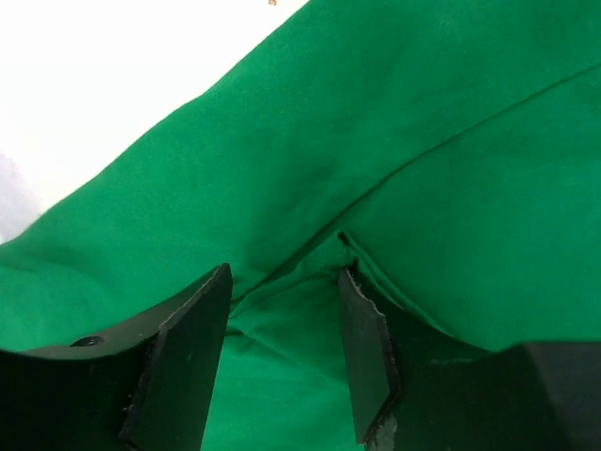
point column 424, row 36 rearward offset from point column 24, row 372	75 millimeters
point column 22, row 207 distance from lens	232 millimeters
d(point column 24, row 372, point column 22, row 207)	241 millimeters
